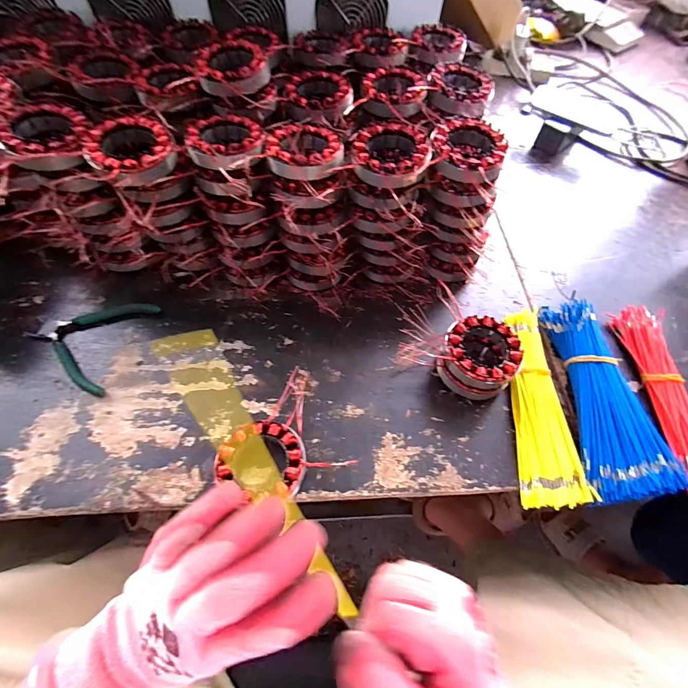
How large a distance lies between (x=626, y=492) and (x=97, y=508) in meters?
0.539

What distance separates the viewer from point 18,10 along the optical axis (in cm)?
50.4

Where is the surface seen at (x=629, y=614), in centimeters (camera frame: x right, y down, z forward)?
(32.1, 30.3, 40.4)

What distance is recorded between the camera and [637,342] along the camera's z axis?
1.556 feet

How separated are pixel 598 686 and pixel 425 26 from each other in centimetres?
87.5

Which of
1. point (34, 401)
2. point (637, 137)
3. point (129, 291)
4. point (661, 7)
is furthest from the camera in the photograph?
point (661, 7)

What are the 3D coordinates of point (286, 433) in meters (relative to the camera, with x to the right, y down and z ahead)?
(-0.061, 0.094, 0.384)

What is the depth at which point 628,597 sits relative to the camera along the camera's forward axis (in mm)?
439

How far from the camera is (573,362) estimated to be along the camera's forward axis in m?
0.445

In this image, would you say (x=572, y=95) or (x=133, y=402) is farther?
(x=572, y=95)

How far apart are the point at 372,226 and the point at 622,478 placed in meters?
0.394

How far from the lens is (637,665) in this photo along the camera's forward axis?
0.354 meters

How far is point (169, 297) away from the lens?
502mm

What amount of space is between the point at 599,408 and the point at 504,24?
2.964 feet

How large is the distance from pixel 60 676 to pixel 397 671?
19.5 cm

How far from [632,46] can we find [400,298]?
3.806 feet

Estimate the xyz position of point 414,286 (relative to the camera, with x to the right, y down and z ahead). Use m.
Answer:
(0.104, -0.087, 0.528)

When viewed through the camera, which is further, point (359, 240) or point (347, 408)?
point (359, 240)

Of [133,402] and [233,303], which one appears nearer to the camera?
[133,402]

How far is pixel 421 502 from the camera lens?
720 mm

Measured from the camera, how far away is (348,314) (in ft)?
1.652

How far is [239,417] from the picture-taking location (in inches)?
16.58

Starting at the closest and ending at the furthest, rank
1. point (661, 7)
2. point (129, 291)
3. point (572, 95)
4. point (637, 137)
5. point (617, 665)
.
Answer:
1. point (617, 665)
2. point (129, 291)
3. point (637, 137)
4. point (572, 95)
5. point (661, 7)
